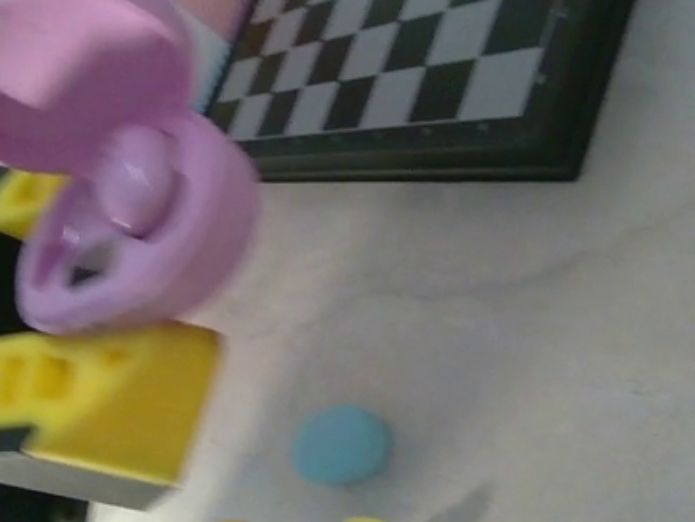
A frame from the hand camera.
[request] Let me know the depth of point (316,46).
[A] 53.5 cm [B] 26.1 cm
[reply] A
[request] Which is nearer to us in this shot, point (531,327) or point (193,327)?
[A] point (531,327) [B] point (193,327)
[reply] B
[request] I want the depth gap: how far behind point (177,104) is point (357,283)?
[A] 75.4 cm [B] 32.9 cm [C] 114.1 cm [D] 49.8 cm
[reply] B
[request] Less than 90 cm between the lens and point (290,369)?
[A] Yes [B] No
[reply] A
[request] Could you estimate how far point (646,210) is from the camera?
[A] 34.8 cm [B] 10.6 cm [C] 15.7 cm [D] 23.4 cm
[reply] A
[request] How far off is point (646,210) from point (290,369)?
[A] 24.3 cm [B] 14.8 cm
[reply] A
